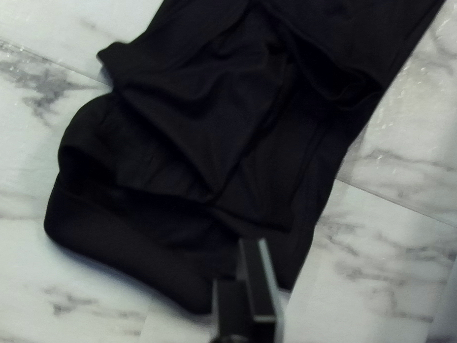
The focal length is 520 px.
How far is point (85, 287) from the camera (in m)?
0.47
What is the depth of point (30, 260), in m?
0.46
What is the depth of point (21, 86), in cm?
43.7
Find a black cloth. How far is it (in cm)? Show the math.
Location: (202, 152)
Edges: (129, 43), (342, 157)
Size in pixels = √((342 − 129)² + (157 − 43)²) = 242 px
Actual size ≈ 22.4 cm
Depth = focal length × actual size / size in pixels = 520 × 22.4 / 242 = 48.1 cm
